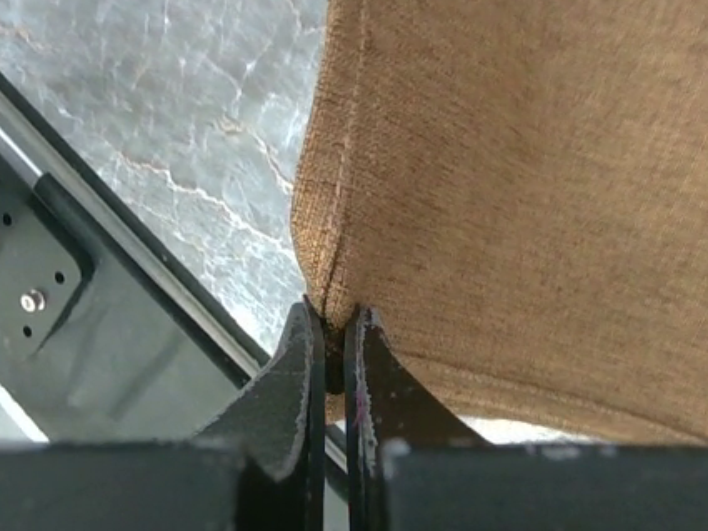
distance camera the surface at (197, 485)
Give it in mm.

The camera is 34 mm from the surface at (197, 485).

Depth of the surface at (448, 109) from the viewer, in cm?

Close to 17.6 cm.

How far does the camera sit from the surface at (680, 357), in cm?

The surface at (680, 357) sits about 20.2 cm away.

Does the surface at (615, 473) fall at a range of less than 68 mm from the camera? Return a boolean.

true

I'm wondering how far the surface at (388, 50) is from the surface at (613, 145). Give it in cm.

About 7.6 cm apart.

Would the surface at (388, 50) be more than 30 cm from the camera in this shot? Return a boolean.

false

